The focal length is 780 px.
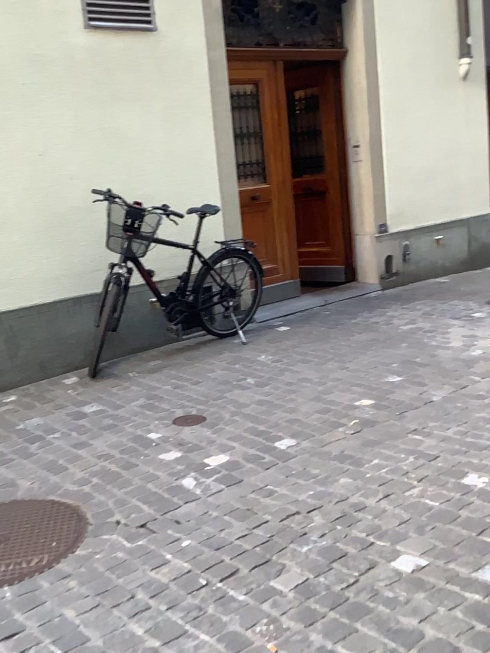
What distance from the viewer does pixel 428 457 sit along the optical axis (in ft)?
11.1

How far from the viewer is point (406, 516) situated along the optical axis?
2870 mm

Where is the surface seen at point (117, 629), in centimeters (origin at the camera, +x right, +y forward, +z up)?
(-38, 236, -91)

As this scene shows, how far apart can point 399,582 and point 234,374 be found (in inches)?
102

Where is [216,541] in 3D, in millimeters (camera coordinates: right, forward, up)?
(-104, 2838, -777)

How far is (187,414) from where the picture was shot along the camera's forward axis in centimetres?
427

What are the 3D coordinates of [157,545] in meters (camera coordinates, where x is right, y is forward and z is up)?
(-0.32, 2.86, -0.80)

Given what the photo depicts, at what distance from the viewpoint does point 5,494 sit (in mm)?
3445

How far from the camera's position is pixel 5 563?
285cm

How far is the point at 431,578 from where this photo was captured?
7.98 ft

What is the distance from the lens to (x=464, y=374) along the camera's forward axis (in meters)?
4.54

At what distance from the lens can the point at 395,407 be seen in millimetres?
4126

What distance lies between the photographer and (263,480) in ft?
11.0
